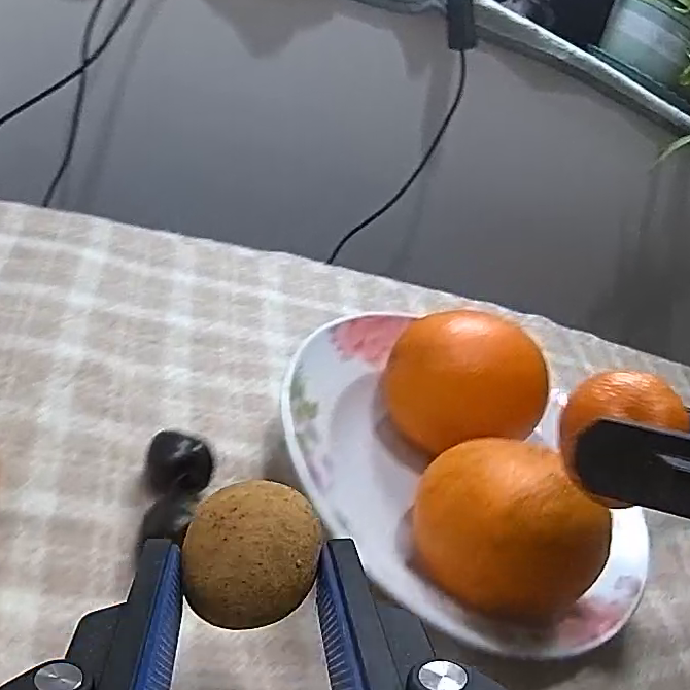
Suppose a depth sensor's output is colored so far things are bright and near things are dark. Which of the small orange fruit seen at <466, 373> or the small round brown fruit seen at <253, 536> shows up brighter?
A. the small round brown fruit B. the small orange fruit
B.

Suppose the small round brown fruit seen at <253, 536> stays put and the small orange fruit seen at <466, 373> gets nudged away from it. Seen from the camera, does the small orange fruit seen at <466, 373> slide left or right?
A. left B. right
B.

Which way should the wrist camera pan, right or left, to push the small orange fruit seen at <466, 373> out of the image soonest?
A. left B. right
A.

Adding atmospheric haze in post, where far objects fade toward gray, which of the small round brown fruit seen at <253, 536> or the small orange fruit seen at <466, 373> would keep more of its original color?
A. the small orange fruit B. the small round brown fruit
B.

